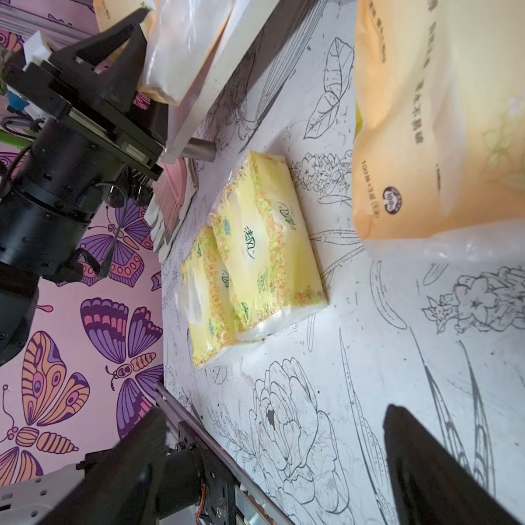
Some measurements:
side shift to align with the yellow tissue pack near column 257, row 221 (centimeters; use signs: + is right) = -1.6
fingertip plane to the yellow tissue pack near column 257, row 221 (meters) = 0.155
